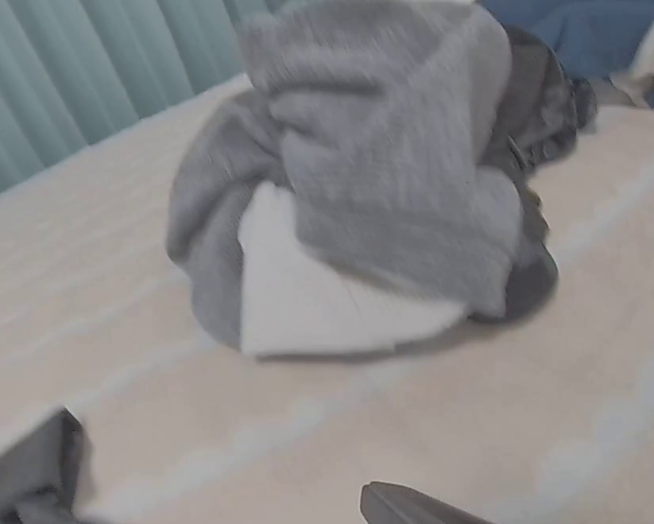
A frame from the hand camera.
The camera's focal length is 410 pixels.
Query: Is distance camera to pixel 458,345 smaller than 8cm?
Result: no
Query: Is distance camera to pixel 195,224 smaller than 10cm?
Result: no
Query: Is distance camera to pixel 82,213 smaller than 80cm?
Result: yes
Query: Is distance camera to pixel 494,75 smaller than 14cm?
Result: no
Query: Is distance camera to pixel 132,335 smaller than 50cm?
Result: yes
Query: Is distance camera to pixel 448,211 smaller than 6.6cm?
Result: no
